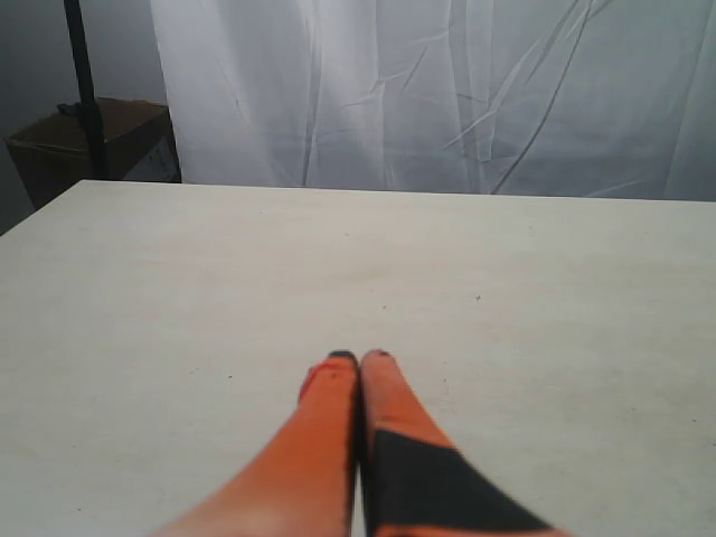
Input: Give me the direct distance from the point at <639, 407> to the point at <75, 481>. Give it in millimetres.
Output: Approx. 363 mm
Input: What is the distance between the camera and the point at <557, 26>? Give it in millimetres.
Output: Approx. 719 mm
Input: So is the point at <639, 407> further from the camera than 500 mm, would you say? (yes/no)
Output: No
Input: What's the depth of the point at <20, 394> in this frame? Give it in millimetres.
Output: Approx. 388 mm
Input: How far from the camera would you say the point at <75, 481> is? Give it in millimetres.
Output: Approx. 327 mm
